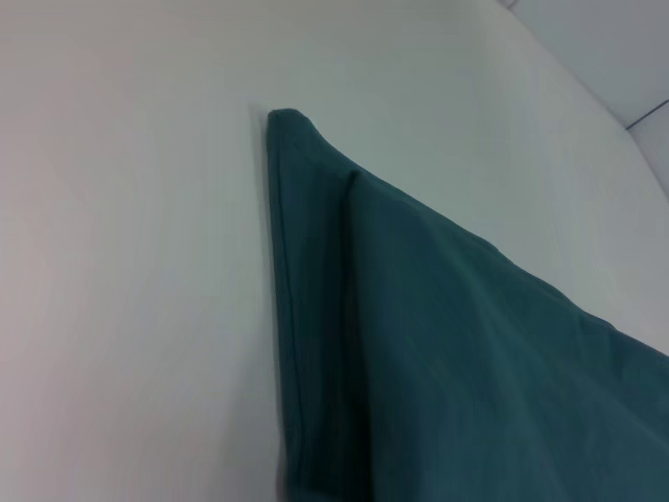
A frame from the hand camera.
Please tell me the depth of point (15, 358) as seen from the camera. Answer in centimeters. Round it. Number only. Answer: 17
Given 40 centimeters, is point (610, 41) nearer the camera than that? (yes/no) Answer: No
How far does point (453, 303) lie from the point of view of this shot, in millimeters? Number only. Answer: 339
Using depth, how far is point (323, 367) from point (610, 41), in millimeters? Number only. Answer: 1015
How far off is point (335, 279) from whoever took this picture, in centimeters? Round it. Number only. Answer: 29
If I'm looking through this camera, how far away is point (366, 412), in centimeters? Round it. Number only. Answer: 26
